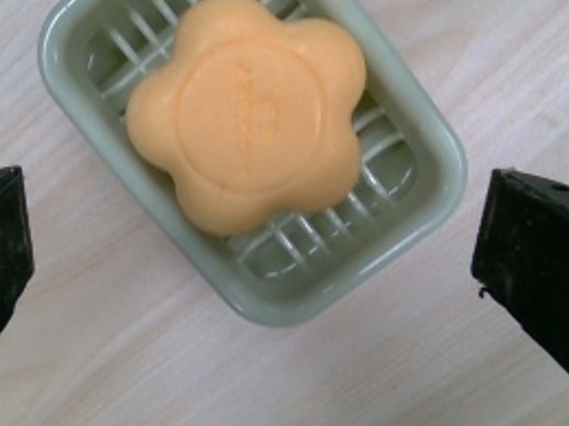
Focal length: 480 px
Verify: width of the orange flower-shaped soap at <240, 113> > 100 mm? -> No
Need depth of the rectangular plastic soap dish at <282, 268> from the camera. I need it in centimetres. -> 15.9 cm
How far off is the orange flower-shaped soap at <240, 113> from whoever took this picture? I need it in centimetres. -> 11.9 cm
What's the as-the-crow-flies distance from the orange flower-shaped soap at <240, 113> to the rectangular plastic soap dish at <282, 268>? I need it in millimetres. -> 63 mm
